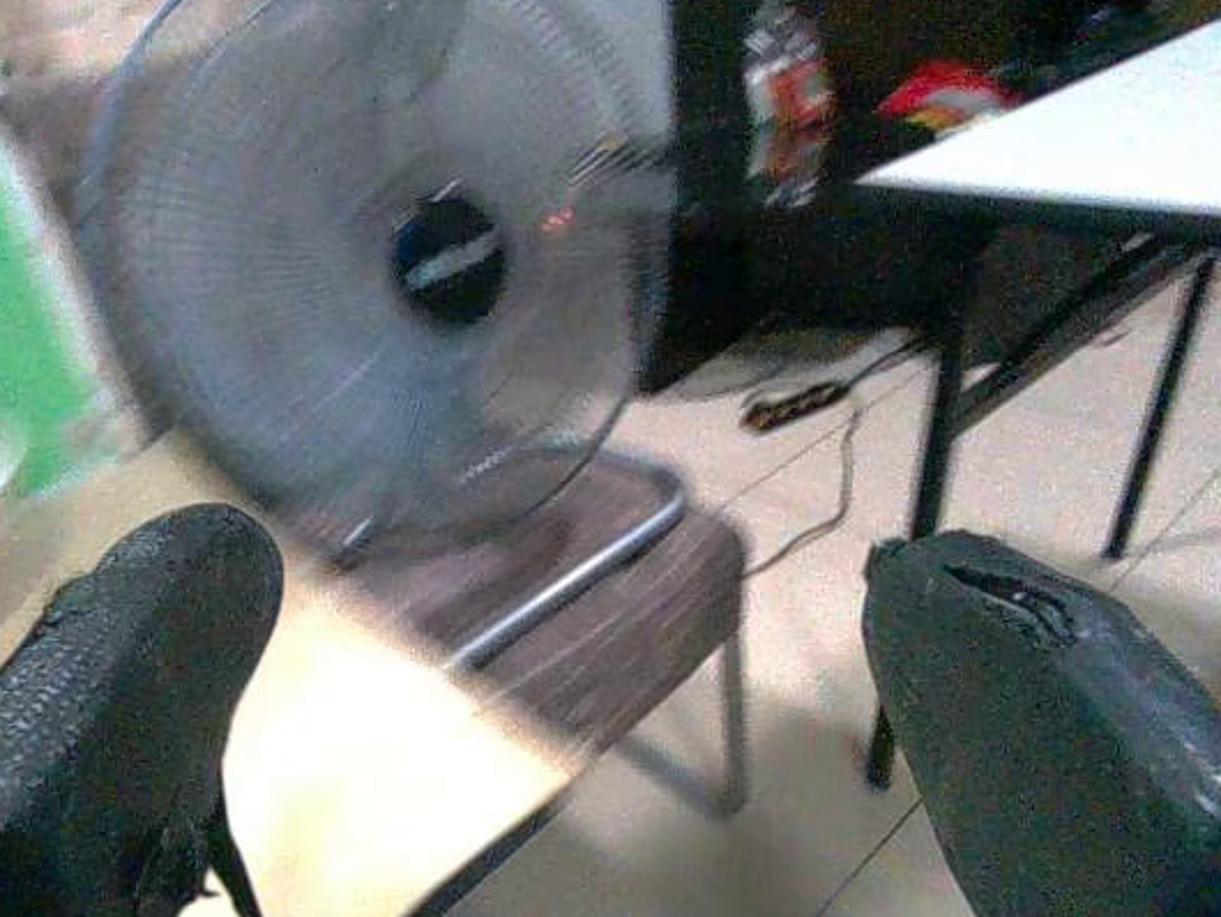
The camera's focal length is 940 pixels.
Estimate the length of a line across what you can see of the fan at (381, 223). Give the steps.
Actual span ≈ 43.4 cm
Opposite edges: (146, 30), (615, 414)
Apparent span = √((615 - 146)² + (414 - 30)²) = 606 px
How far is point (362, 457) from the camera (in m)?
0.656
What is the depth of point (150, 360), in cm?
58.0
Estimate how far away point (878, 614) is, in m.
0.099
